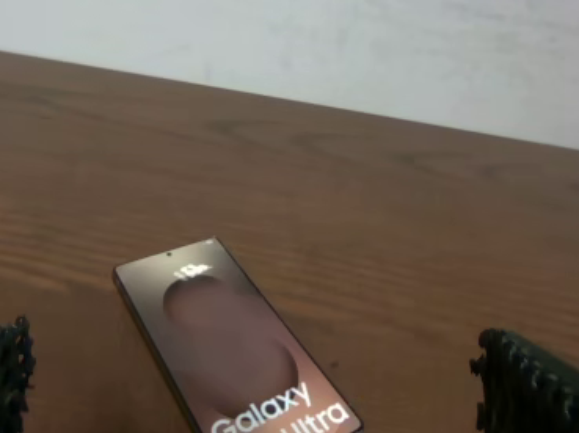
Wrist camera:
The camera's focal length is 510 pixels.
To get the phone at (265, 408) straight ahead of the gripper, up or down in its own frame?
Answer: down
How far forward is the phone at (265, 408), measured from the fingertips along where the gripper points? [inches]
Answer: 4.3
